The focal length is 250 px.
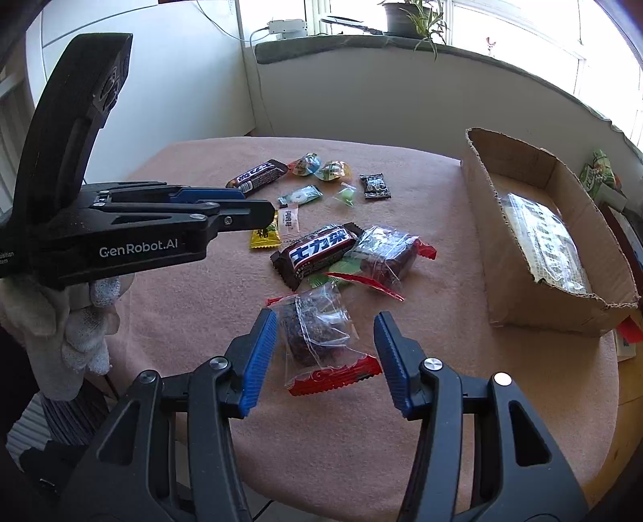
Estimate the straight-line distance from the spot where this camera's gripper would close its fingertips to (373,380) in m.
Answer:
0.051

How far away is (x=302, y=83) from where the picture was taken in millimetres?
631

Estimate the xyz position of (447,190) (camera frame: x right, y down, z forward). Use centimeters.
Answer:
(14.7, -7.5, 26.2)

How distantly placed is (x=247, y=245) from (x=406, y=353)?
17.8cm

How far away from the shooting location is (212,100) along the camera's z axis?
0.574 meters

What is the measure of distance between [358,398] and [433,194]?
225 millimetres

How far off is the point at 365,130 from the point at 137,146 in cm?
63.2

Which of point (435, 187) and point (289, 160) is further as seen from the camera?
point (289, 160)

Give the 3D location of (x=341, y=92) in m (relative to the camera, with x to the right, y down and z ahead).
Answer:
(0.055, -0.472, 0.619)

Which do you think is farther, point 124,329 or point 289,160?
point 289,160

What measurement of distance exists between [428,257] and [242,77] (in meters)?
0.827

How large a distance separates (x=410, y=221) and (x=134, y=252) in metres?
0.223

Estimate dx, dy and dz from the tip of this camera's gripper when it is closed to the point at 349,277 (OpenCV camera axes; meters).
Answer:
(0.017, -0.020, 0.039)

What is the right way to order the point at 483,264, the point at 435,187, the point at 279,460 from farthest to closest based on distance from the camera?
the point at 435,187, the point at 483,264, the point at 279,460

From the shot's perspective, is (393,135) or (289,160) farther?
(393,135)

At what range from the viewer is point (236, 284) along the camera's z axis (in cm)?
19.3

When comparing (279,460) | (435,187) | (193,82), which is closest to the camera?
(279,460)

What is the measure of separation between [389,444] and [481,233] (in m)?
0.189

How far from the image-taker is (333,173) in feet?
0.889

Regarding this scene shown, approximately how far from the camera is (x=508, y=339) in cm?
13.9

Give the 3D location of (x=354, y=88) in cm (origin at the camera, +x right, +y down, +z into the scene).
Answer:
(9.0, -47.6, 59.7)

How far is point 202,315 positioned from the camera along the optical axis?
0.174 metres

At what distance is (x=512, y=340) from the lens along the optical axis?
137 millimetres

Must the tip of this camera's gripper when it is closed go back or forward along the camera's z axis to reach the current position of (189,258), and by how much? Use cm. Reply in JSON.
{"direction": "back", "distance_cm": 4.0}

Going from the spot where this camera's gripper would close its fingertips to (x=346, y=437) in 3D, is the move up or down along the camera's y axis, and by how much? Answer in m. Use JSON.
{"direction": "down", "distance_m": 0.068}

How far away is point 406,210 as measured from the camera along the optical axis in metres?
0.241

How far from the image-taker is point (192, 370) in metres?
0.143
